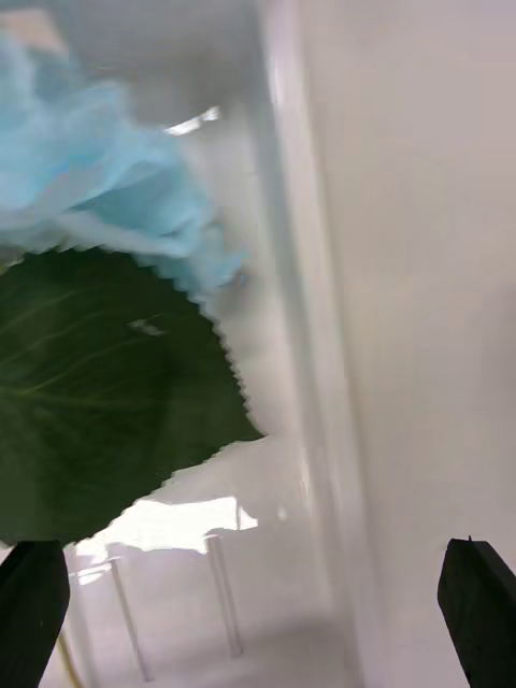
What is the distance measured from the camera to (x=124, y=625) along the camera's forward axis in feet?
0.690

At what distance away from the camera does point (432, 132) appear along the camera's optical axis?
19.4 centimetres

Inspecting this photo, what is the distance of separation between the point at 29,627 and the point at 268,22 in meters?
0.222

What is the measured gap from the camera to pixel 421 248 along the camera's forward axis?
203 mm

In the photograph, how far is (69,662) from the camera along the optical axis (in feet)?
0.692

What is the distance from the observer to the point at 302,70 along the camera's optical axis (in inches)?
7.21

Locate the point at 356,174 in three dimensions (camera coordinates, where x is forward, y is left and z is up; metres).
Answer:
(0.194, -0.046, 0.078)

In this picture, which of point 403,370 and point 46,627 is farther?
point 403,370

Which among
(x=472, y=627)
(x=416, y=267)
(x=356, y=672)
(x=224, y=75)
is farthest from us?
(x=356, y=672)

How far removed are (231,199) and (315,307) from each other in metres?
0.063

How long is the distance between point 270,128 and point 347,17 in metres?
0.057

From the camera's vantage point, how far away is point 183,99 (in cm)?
17.9

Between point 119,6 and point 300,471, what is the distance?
219mm

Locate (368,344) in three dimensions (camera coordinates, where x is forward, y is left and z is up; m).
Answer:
(0.209, -0.056, 0.000)

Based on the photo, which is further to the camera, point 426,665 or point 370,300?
point 426,665

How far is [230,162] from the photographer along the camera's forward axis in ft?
0.608

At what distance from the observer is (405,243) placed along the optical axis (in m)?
0.202
